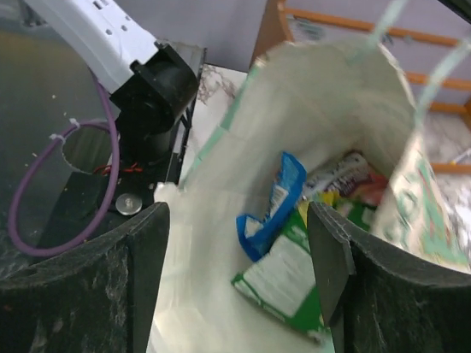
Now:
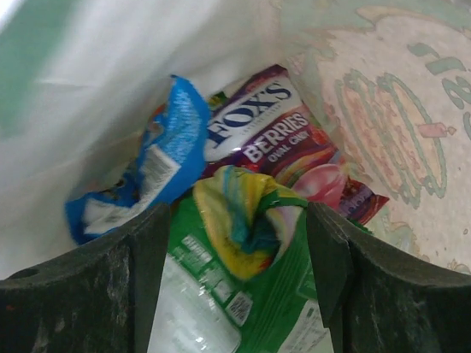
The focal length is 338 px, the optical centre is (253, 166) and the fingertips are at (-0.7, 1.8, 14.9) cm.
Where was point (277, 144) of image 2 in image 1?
[346, 183]
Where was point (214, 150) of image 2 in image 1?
[309, 190]
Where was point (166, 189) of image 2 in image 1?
[282, 206]
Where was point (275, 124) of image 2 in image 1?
[346, 174]
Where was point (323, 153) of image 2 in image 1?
[377, 185]
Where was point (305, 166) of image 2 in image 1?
[364, 191]
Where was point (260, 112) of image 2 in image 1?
[338, 170]
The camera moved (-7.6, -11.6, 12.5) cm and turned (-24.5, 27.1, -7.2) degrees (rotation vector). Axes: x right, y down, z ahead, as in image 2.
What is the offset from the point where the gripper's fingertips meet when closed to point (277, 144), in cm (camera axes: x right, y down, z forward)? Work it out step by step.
Same point in image 1: (346, 183)
Lens distortion: small
With the camera's turn undone = (346, 183) rotated by (24.5, -27.1, 7.2) degrees = (188, 32)
Disparity in y = 32 − 144 = -112 px
Pixels from centre = 32 − 166 = -134 px
Depth = (focal length × move down − pixels from centre × move ahead) / disparity = (338 × (-11.6) − (-134) × 12.5) / (-112) = (-3920.8 − (-1675)) / (-112) = -2245.8 / (-112) = 20.1 cm
Right of the camera = (x − centre x) × depth / focal length = (277 − 253) × 20.1 / 338 = 1.4 cm
Down from the camera = (y − centre y) × depth / focal length = (144 − 166) × 20.1 / 338 = -1.3 cm
Offset = (right, down, depth) − fingertips = (1.4, -1.3, 20.1) − (-0.7, 1.8, 14.9) = (2.1, -3.1, 5.2) cm
Between the fingers? no
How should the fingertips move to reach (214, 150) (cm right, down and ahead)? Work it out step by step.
Same point in image 1: (309, 190)
Lens distortion: small
With the camera's turn undone = (309, 190) rotated by (24.5, -27.1, 7.2) degrees = (148, 32)
Disparity in y = 32 − 150 = -118 px
Pixels from centre = 32 − 166 = -134 px
Depth = (focal length × move down − pixels from centre × move ahead) / disparity = (338 × (-11.6) − (-134) × 12.5) / (-118) = (-3920.8 − (-1675)) / (-118) = -2245.8 / (-118) = 19.0 cm
Right of the camera = (x − centre x) × depth / focal length = (214 − 253) × 19.0 / 338 = -2.2 cm
Down from the camera = (y − centre y) × depth / focal length = (150 − 166) × 19.0 / 338 = -0.9 cm
Offset = (right, down, depth) − fingertips = (-2.2, -0.9, 19.0) − (-0.7, 1.8, 14.9) = (-1.5, -2.7, 4.1) cm
Between the fingers? no
